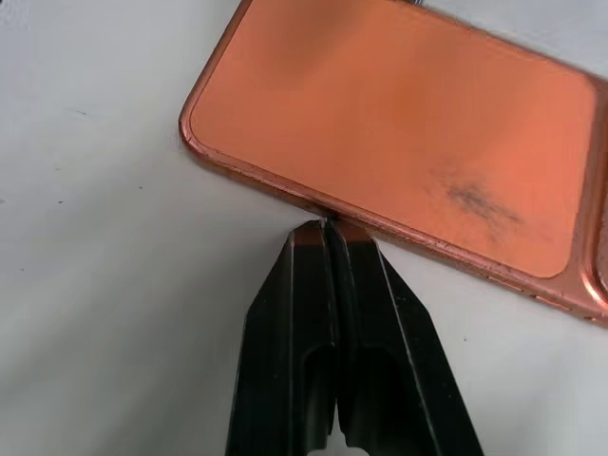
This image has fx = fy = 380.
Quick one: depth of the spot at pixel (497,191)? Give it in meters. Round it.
About 0.10 m.
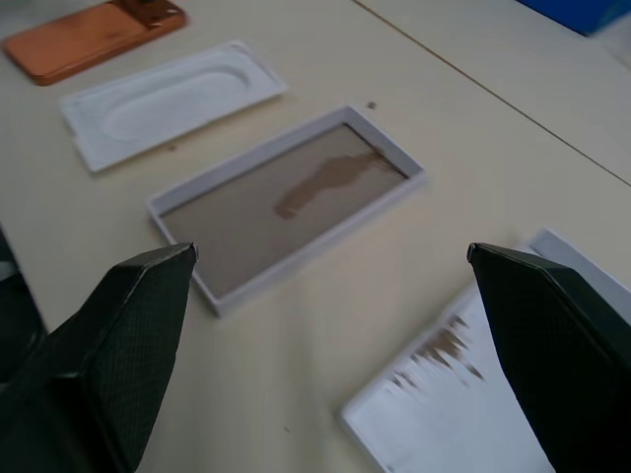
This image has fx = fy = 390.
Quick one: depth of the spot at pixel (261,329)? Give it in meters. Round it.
About 0.21 m.
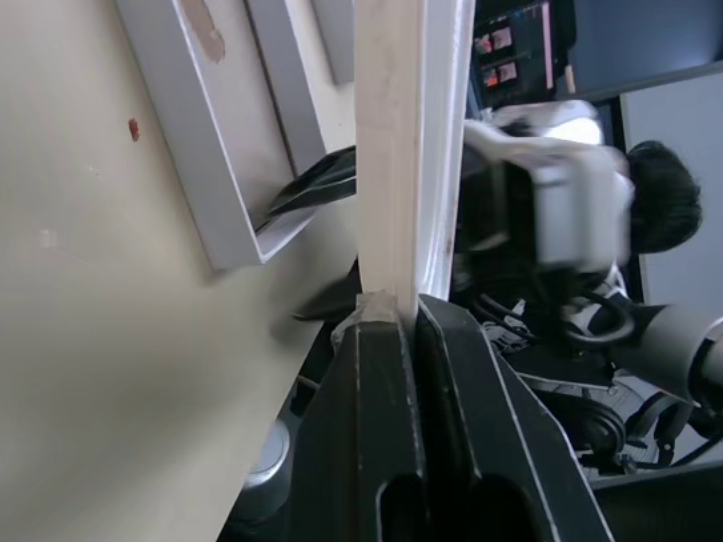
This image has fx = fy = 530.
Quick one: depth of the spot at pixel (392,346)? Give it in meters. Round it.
About 0.07 m.
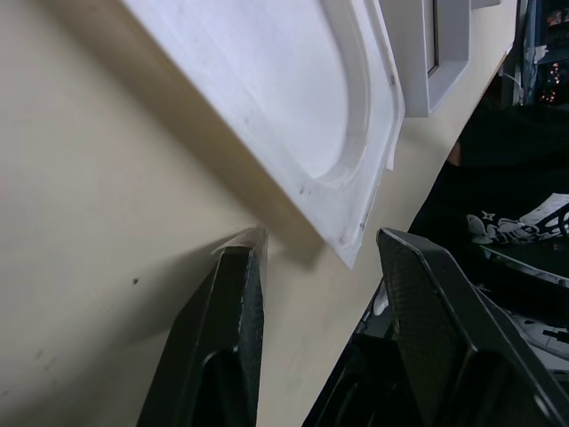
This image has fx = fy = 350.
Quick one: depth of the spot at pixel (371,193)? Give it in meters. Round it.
About 0.14 m.
